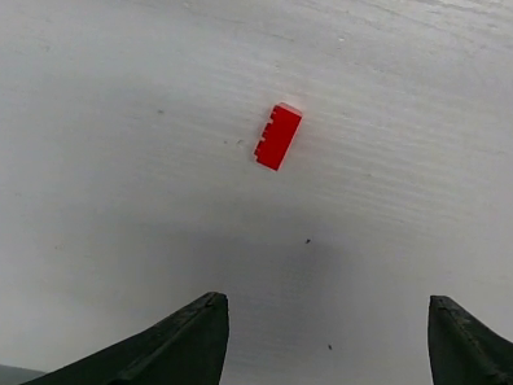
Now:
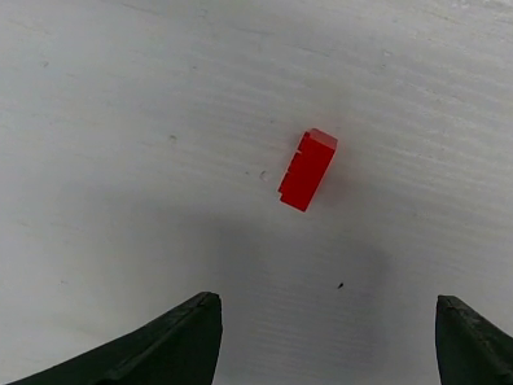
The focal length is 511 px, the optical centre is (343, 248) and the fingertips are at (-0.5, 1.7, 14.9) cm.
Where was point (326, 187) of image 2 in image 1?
[294, 150]
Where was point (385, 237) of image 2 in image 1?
[344, 196]
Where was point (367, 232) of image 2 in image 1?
[329, 191]
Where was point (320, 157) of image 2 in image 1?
[288, 125]
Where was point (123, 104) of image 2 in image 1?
[116, 83]
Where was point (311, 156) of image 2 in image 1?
[281, 123]
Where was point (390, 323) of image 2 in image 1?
[352, 275]
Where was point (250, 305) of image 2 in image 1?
[229, 263]
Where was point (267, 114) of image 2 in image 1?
[242, 91]
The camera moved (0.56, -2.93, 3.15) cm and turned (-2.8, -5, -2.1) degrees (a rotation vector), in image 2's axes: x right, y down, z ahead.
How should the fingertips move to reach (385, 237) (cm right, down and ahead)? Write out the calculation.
Match in image 1: (344, 196)
Lens distortion: small
Without the rotation = (344, 196) rotated by (2.8, 5, 2.1) degrees = (391, 171)
Parallax in y = 171 − 237 = -66 px
Pixels from centre = 171 − 248 = -77 px
Depth = (focal length × move down − pixels from centre × move ahead) / parallax = (511 × (-2.93) − (-77) × 3.15) / (-66) = (-1497.23 − (-242.55)) / (-66) = -1254.68 / (-66) = 19.0 cm
Right of the camera = (x − centre x) × depth / focal length = (385 − 343) × 19.0 / 511 = 1.6 cm
Down from the camera = (y − centre y) × depth / focal length = (237 − 248) × 19.0 / 511 = -0.4 cm
From the fingertips = (right, down, depth) − fingertips = (1.6, -0.4, 19.0) − (-0.5, 1.7, 14.9) = (2.1, -2.1, 4.1) cm
If I closed now, would that point be between the fingertips? no
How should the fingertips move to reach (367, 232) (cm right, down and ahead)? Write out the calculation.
Match in image 1: (329, 191)
Lens distortion: small
Without the rotation = (329, 191) rotated by (2.8, 5, 2.1) degrees = (376, 166)
Parallax in y = 166 − 232 = -66 px
Pixels from centre = 166 − 248 = -82 px
Depth = (focal length × move down − pixels from centre × move ahead) / parallax = (511 × (-2.93) − (-82) × 3.15) / (-66) = (-1497.23 − (-258.3)) / (-66) = -1238.93 / (-66) = 18.8 cm
Right of the camera = (x − centre x) × depth / focal length = (367 − 343) × 18.8 / 511 = 0.9 cm
Down from the camera = (y − centre y) × depth / focal length = (232 − 248) × 18.8 / 511 = -0.6 cm
From the fingertips = (right, down, depth) − fingertips = (0.9, -0.6, 18.8) − (-0.5, 1.7, 14.9) = (1.4, -2.3, 3.9) cm
If I closed now, would that point be between the fingertips? no
